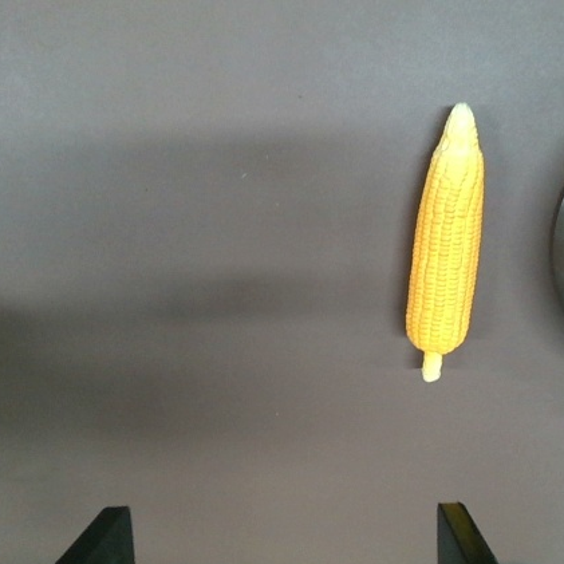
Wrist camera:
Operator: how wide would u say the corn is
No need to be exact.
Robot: 47 mm.
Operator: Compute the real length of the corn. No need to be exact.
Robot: 208 mm.
